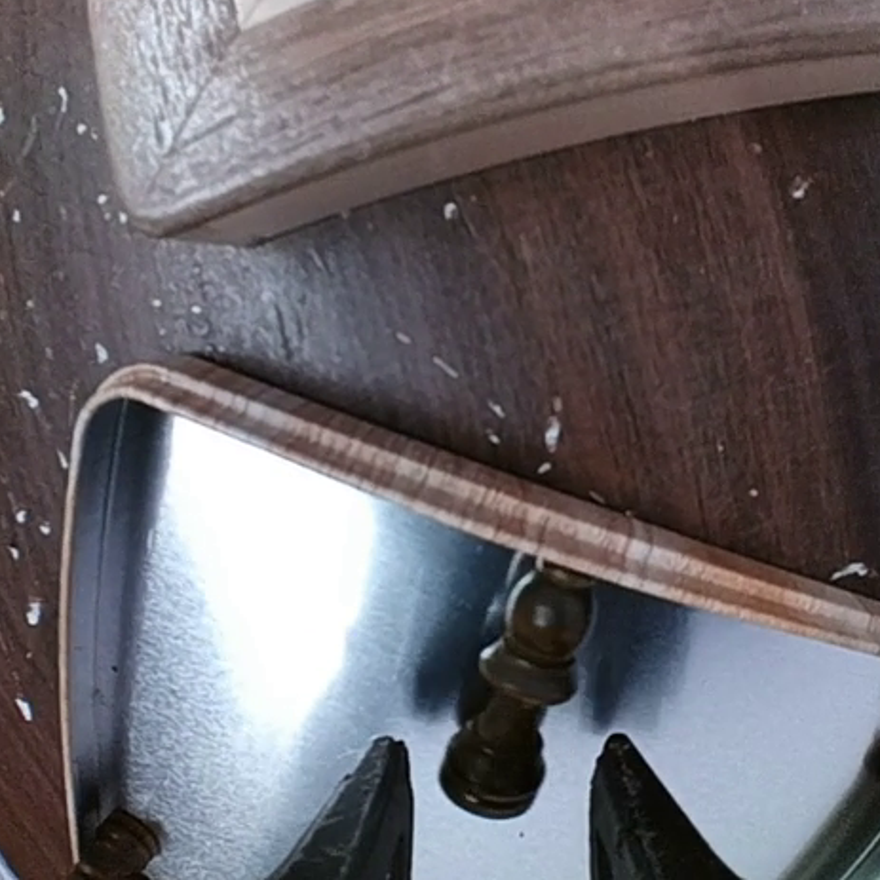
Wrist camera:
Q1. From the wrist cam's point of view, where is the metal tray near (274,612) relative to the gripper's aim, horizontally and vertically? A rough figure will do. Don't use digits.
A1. Four centimetres left / two centimetres up.

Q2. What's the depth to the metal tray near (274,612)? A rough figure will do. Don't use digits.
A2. Ten centimetres.

